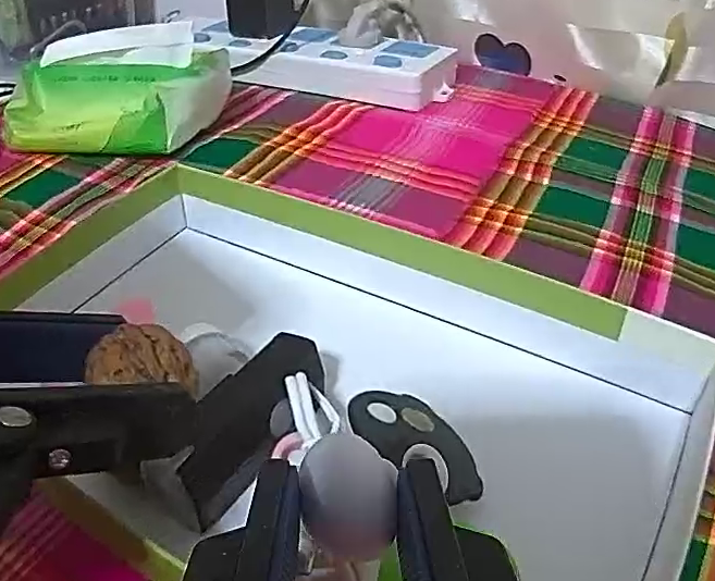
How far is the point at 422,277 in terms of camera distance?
25.4cm

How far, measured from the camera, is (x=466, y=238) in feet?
1.02

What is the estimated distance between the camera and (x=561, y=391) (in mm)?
230

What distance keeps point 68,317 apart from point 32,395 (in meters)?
0.04

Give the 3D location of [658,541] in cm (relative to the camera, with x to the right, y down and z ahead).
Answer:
(9.2, 7.5, 17.8)

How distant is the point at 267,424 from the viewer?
0.20 metres

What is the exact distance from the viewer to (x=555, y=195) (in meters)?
0.35

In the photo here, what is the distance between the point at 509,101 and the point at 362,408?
0.32 m

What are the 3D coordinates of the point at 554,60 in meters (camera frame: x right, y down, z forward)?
(0.151, -0.177, 0.477)

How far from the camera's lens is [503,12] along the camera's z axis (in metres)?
0.47

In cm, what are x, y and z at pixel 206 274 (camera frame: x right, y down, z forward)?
(-6.6, -0.7, 28.7)

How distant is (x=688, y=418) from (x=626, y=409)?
24 millimetres

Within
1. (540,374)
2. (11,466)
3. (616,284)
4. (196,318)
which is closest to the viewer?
(11,466)

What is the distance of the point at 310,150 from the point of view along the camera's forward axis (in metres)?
0.39

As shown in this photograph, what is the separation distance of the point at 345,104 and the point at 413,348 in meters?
0.24

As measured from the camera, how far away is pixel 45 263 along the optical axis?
0.24 m

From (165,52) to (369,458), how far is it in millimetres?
334

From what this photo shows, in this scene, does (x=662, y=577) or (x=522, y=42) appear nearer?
(x=662, y=577)

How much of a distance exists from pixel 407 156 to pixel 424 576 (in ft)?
1.04

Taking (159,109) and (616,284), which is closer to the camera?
(616,284)

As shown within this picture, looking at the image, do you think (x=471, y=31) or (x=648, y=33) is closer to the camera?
(x=648, y=33)

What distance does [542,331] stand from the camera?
236 millimetres

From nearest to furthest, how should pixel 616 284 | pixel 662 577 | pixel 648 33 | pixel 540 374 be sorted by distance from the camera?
1. pixel 662 577
2. pixel 540 374
3. pixel 616 284
4. pixel 648 33
